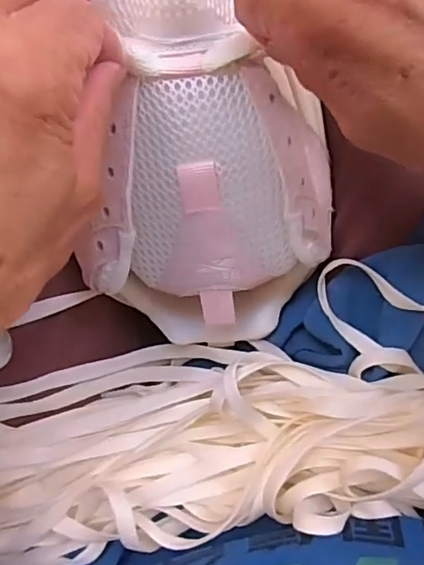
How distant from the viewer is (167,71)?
0.202m

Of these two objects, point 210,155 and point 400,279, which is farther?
point 400,279

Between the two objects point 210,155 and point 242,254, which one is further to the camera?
point 242,254

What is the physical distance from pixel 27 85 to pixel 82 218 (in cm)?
4.5

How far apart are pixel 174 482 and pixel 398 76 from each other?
217 millimetres

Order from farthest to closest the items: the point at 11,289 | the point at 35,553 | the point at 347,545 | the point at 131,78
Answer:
the point at 35,553
the point at 347,545
the point at 131,78
the point at 11,289

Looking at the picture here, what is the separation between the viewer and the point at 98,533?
26.9 centimetres

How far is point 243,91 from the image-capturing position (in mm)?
208

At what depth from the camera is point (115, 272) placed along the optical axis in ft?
0.781

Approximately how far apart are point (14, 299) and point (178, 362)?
166mm

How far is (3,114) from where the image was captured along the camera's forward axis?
134 millimetres

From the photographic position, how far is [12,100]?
13.3 centimetres

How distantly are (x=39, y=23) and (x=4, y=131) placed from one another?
0.101ft

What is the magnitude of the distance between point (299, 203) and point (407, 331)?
0.304 ft

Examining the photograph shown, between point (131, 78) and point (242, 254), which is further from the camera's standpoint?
point (242, 254)

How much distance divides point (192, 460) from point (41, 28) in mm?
208

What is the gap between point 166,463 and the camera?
0.275 m

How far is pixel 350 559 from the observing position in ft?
0.748

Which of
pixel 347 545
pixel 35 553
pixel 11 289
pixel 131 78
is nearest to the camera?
pixel 11 289

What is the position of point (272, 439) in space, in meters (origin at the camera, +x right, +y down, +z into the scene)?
(0.030, 0.075, 0.260)

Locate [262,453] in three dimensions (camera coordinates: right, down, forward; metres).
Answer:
(0.025, 0.082, 0.260)

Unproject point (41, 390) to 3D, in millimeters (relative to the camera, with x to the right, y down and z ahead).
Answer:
(-84, 54, 277)

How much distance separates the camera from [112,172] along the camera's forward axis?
0.223m
